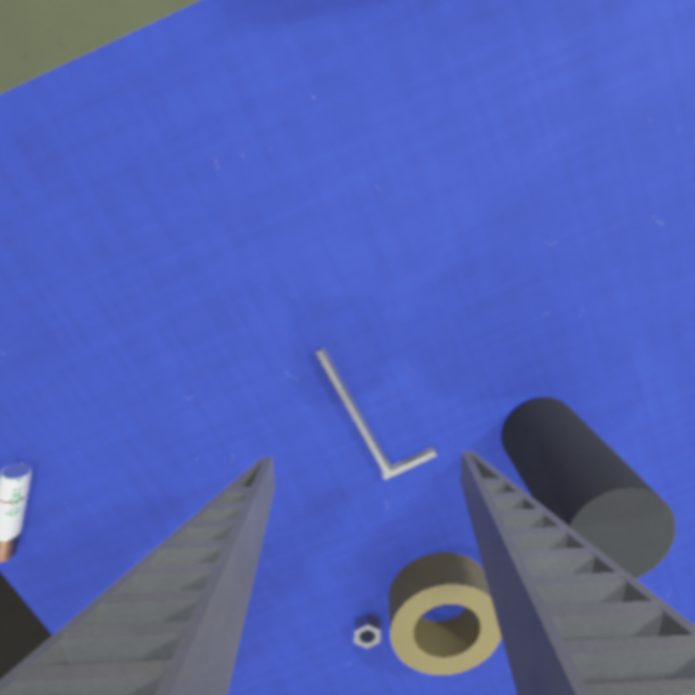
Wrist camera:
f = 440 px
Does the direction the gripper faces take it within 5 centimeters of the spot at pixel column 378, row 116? No
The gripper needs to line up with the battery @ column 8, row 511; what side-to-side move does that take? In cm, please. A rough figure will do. Left by 15 centimeters
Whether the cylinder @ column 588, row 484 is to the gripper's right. Yes
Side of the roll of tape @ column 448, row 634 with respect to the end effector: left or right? Right
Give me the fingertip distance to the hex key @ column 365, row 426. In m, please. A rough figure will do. Approx. 0.04 meters
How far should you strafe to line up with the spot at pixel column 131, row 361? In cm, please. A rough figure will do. Left by 10 centimeters
